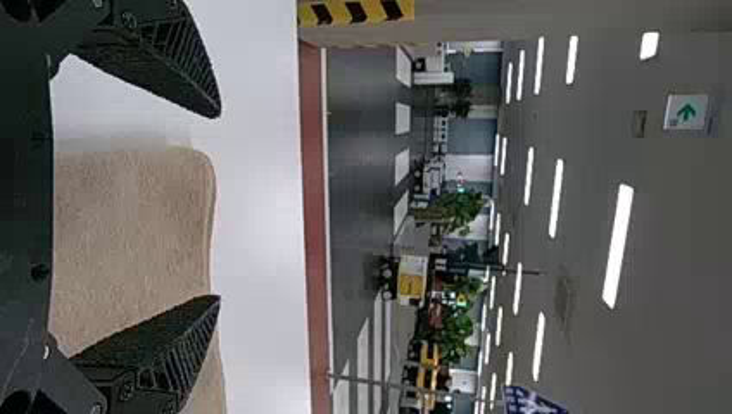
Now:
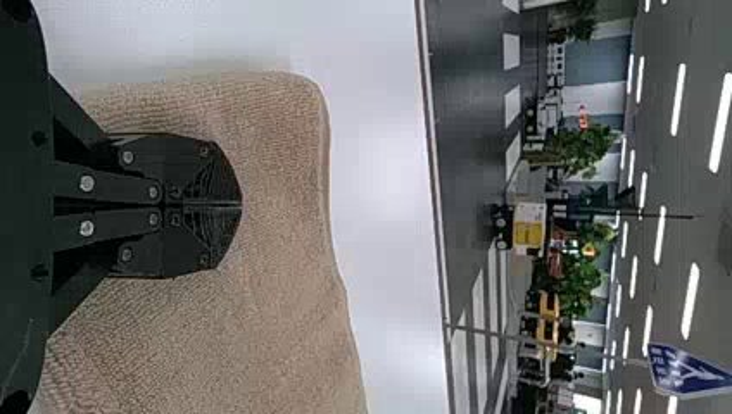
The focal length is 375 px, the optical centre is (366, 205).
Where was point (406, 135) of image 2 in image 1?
[285, 195]
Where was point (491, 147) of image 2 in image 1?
[380, 203]
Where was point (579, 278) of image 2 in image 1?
[455, 328]
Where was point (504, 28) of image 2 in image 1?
[398, 98]
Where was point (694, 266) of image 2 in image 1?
[541, 316]
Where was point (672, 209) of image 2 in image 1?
[526, 266]
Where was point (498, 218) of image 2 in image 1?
[384, 269]
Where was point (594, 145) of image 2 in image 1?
[468, 207]
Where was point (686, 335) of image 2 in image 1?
[536, 377]
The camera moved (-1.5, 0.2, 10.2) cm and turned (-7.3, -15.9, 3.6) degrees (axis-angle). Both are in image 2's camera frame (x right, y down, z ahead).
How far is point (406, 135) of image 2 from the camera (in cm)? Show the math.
In image 1: (285, 195)
Lens distortion: small
Corrected for the turn = (285, 195) rotated by (7.3, 15.9, -3.6) degrees = (388, 149)
Disparity in x = 388 − 406 = -18 px
Pixels from centre = 388 − 366 = 22 px
Depth = (focal length × move right − pixels from centre × move ahead) / disparity = (375 × (-1.5) − 22 × 10.2) / (-18) = (-562.5 − 224.4) / (-18) = -786.9 / (-18) = 43.7 cm
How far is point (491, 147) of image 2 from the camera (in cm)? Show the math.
In image 1: (380, 203)
Lens distortion: small
Corrected for the turn = (380, 203) rotated by (7.3, 15.9, -3.6) degrees = (487, 149)
Disparity in x = 487 − 491 = -4 px, too small to triangulate
Depth ≈ 526.3 cm
